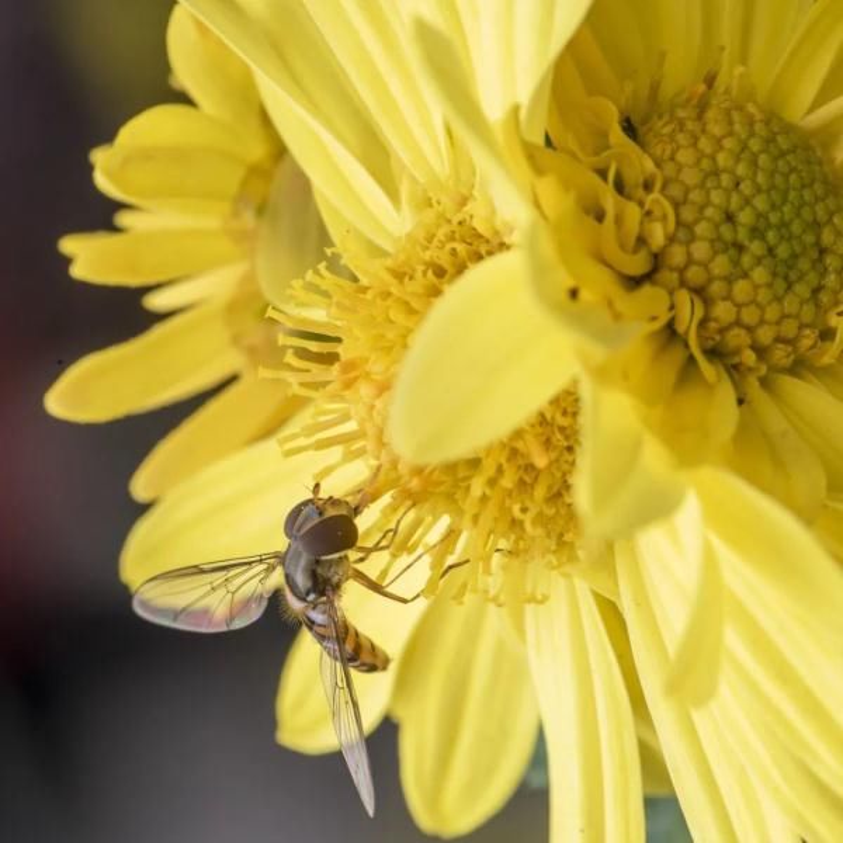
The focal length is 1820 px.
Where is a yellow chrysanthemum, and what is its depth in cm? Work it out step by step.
Position in the image: (198, 260)
Endpoints: (169, 488), (215, 37)
Size in the image = √((215 − 169)² + (488 − 37)²) = 453 px
True size ≈ 1.8 cm
Distance from the camera = focal length × true size / size in the image = 1820 × 1.8 / 453 = 7.2 cm
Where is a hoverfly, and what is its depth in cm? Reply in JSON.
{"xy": [304, 597], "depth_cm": 6.7}
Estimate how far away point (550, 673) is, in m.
0.07
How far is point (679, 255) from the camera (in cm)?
5.5
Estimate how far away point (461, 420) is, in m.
0.05
